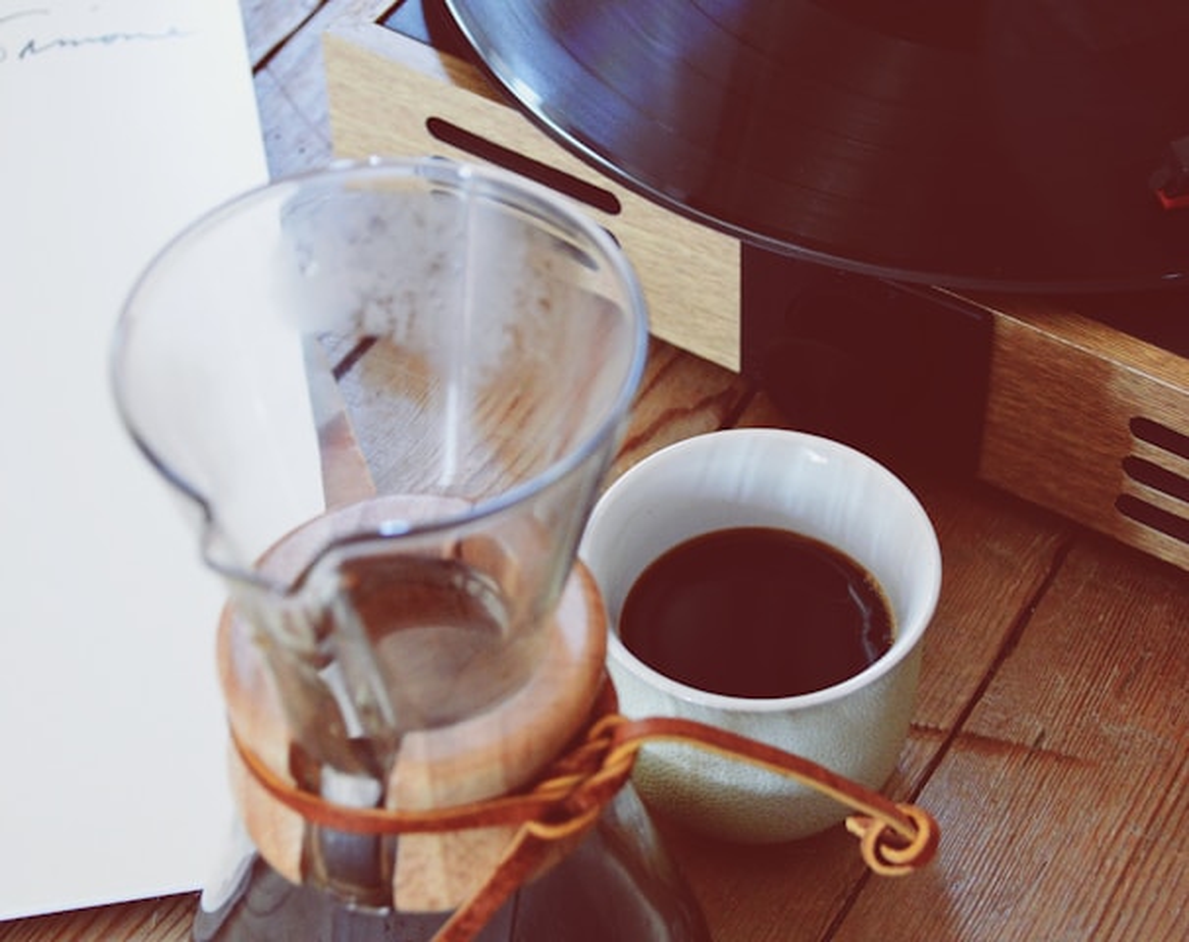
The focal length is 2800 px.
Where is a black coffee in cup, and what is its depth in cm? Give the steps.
Location: (756, 615)
Opposite edges: (620, 611), (891, 619)
Size in the image = sqrt((891 - 620)**2 + (619 - 611)**2) = 271 px
True size ~ 6.7 cm
Depth = focal length * true size / size in the image = 2800 * 6.7 / 271 = 69.2 cm
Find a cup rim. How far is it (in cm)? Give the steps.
Location: (819, 695)
Opposite edges: (611, 617), (940, 558)
Size in the image = sqrt((940 - 611)**2 + (617 - 558)**2) = 334 px
True size ~ 7.7 cm
Depth = focal length * true size / size in the image = 2800 * 7.7 / 334 = 64.6 cm
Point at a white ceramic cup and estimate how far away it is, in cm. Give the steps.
Location: (783, 723)
Opposite edges: (760, 428), (775, 840)
Size in the image = sqrt((775 - 760)**2 + (840 - 428)**2) = 412 px
True size ~ 10.0 cm
Depth = focal length * true size / size in the image = 2800 * 10.0 / 412 = 68.0 cm
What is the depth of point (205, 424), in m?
0.555
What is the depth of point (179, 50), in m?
0.882
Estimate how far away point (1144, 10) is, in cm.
75.1
